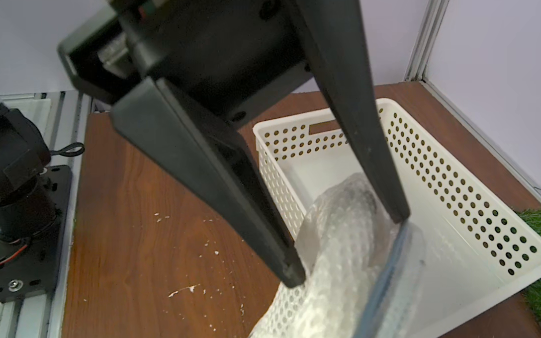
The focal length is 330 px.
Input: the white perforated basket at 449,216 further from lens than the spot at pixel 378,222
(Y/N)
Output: Y.
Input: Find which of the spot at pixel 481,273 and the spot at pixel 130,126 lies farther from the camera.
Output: The spot at pixel 481,273.
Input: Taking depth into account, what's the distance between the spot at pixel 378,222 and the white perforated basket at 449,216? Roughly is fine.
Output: 44 centimeters.
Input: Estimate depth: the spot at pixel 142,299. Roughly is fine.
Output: 40 centimeters.
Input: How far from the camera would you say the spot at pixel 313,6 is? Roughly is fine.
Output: 10 centimeters.
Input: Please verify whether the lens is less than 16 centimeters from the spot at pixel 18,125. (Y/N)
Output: N.
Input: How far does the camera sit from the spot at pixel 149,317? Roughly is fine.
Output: 38 centimeters.
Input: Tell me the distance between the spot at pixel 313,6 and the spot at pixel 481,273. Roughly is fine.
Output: 46 centimeters.
